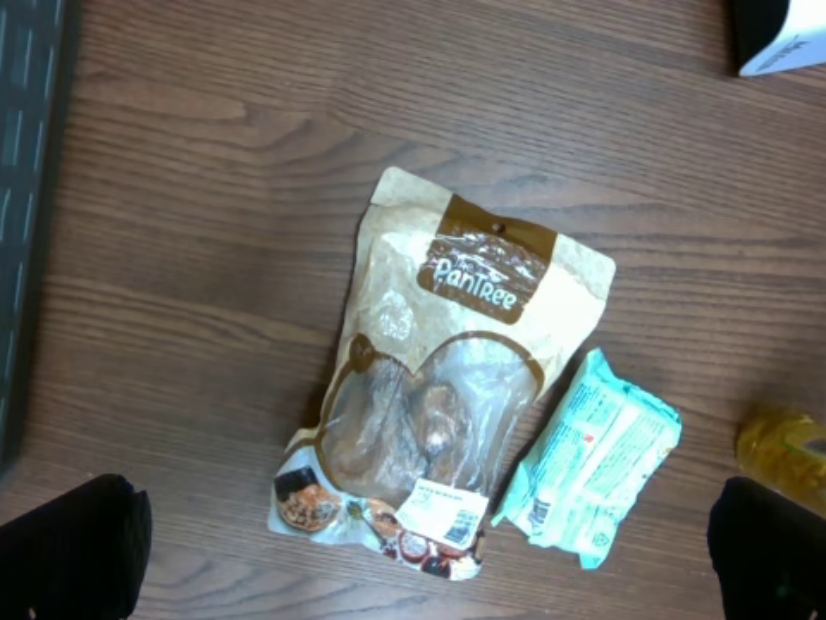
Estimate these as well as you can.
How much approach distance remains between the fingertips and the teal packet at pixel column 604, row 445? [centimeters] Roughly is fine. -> 20 cm.
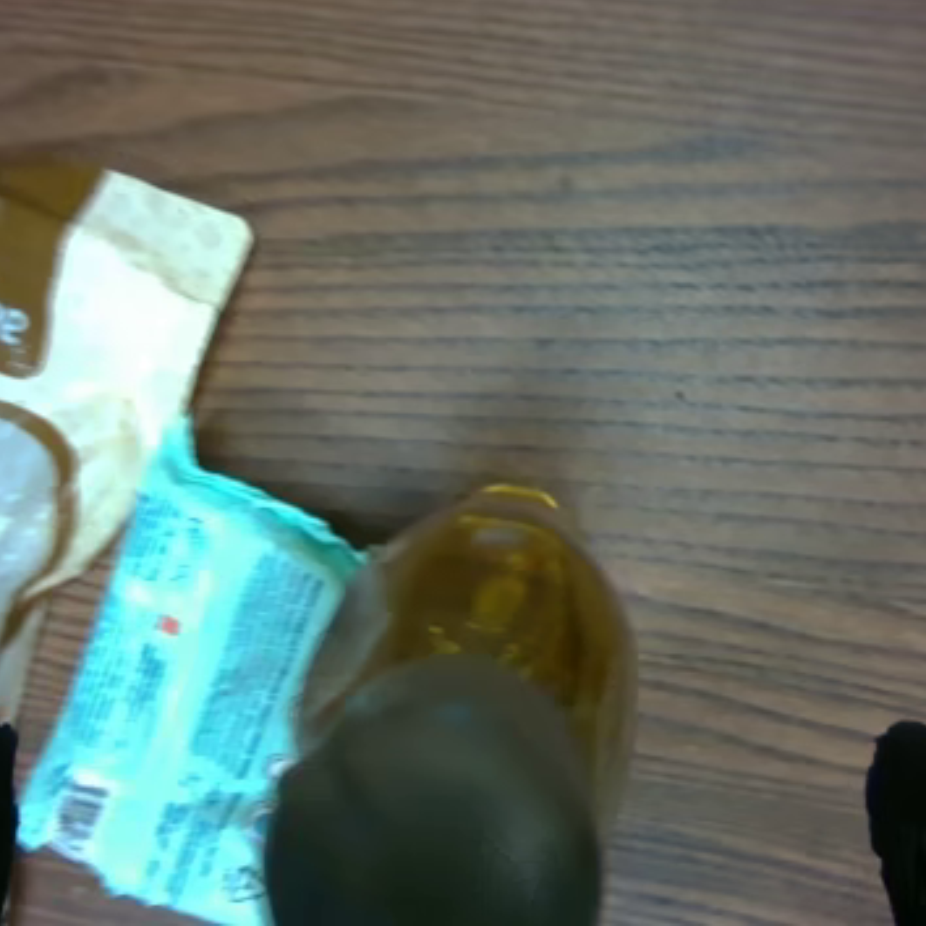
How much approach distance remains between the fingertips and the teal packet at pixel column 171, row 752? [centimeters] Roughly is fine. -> 10 cm.
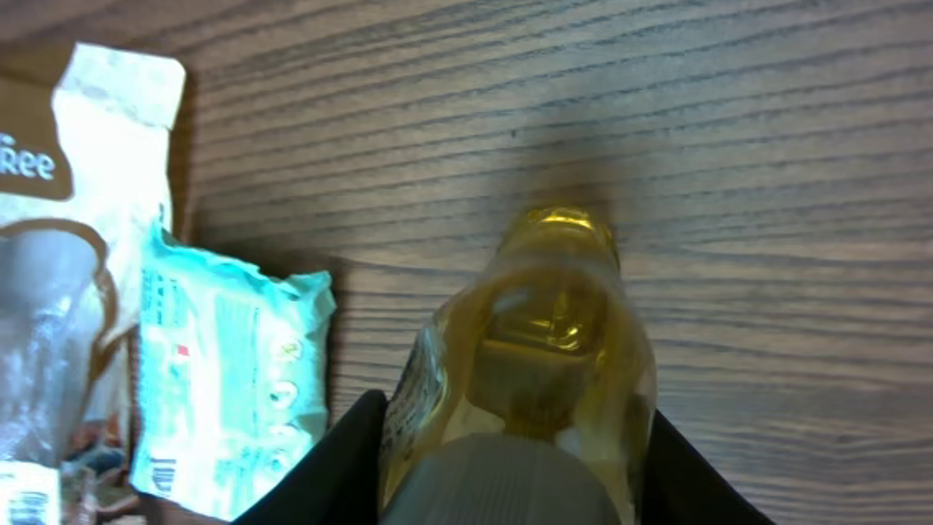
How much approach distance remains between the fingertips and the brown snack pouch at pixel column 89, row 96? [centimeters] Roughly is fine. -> 13 cm.
